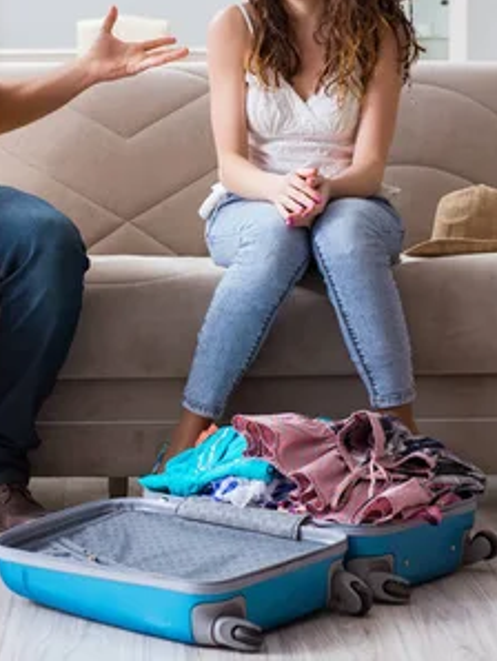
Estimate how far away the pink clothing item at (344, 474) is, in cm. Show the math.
Opposite edges: (233, 418), (485, 487)
Real size ≈ 37.3 cm
Apparent size = √((485 − 233)² + (487 − 418)²) = 261 px
Focal length ≈ 1800 px
Distance = focal length × real size / apparent size = 1800 × 37.3 / 261 = 257.2 cm
